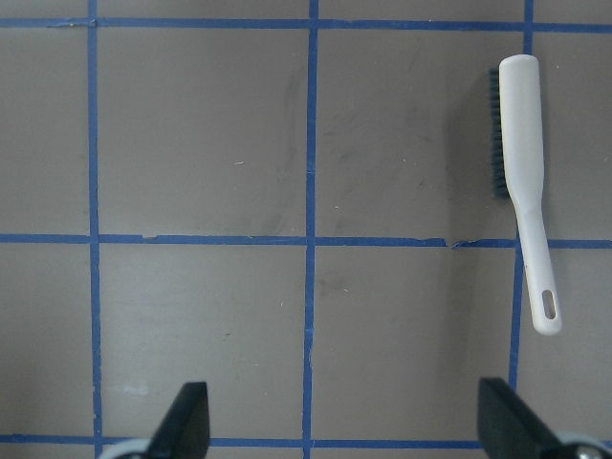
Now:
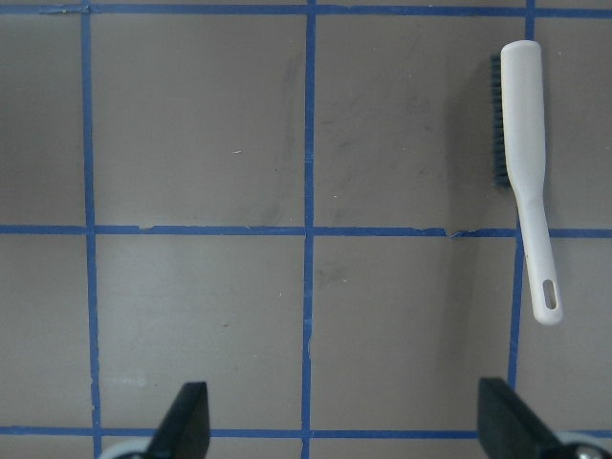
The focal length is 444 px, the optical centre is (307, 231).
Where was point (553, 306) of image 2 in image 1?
[552, 316]
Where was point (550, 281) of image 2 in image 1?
[549, 291]
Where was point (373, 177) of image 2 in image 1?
[374, 188]
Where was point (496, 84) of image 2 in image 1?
[495, 97]
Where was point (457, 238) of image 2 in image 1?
[457, 248]
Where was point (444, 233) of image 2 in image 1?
[444, 244]
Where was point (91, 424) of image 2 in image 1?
[92, 432]
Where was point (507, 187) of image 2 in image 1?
[506, 199]
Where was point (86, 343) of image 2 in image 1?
[88, 352]
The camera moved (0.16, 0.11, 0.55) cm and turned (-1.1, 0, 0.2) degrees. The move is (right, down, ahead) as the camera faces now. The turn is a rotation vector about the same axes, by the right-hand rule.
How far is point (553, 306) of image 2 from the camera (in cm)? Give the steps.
In image 1: (552, 316)
Lens distortion: small
Without the rotation = (552, 316) rotated by (1.1, 0, -0.2) degrees = (551, 306)
Disparity in x = 551 − 553 = -2 px, too small to triangulate
Estimated depth ≈ 42.1 cm
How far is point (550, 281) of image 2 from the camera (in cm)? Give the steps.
In image 1: (549, 291)
Lens distortion: small
Without the rotation = (549, 291) rotated by (1.1, 0, -0.2) degrees = (549, 281)
Disparity in x = 549 − 550 = -1 px, too small to triangulate
Estimated depth ≈ 42.4 cm
